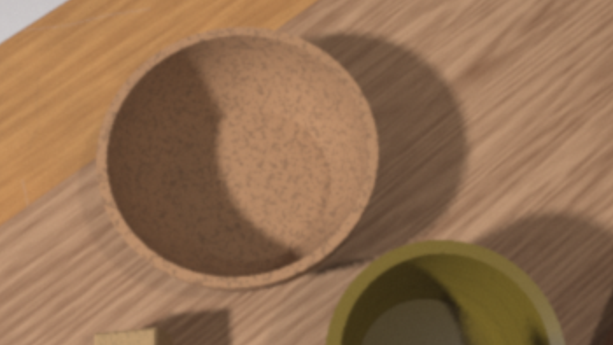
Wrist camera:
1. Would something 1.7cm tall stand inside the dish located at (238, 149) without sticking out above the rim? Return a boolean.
true
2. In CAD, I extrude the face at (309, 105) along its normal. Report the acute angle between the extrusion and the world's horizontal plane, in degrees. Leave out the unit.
35
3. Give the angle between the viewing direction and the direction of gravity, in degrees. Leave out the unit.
21
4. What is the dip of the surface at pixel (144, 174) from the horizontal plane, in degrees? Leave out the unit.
59
